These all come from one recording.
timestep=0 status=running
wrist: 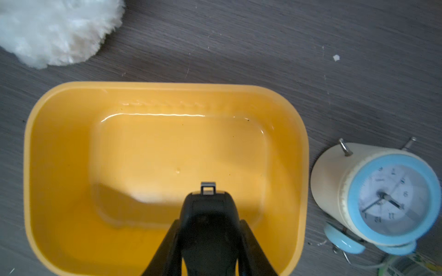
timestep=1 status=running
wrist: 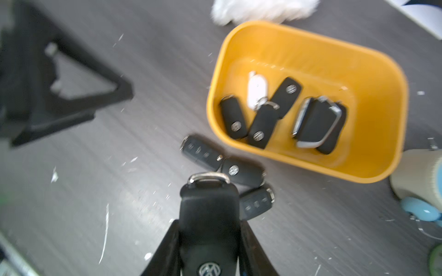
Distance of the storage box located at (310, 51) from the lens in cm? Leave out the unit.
22.1
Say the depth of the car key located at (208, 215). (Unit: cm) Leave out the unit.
7.7
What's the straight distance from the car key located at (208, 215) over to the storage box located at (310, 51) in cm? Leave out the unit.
25.2
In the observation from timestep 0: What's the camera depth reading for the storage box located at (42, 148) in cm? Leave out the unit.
14.6
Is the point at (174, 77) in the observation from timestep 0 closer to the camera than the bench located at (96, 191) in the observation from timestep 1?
Yes.
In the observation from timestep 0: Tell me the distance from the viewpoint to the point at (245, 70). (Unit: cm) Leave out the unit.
19.3
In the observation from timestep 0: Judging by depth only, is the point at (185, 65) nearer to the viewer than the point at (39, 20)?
No.
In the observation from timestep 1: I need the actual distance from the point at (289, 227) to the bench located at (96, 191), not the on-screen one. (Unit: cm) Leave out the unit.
30.8
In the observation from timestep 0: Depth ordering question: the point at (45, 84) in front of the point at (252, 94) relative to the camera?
No.
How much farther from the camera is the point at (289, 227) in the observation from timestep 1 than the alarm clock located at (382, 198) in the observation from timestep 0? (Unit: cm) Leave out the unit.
10.0
